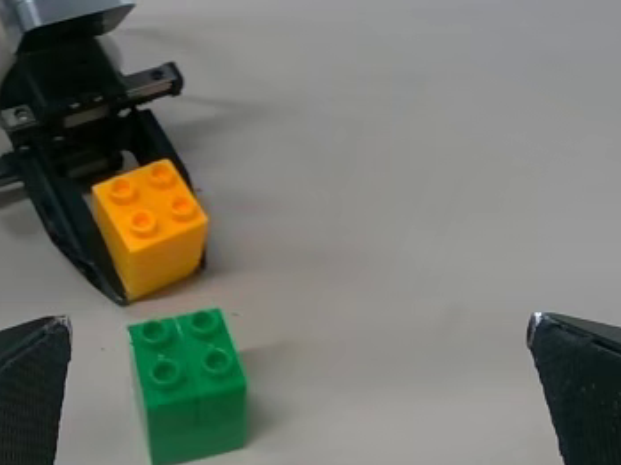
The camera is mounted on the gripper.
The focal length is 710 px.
Prompt: Find the depth of the yellow-orange studded plastic block at pixel (149, 217).
Response: about 10.0 inches

Prompt: Planning a pinch grasp: is the yellow-orange studded plastic block at pixel (149, 217) narrower than the 3 inches finger gap? True or false?
Response: true

Prompt: How wide should I open the fingers to get around the green cube at pixel (185, 359)?
Response: about 1.3 inches

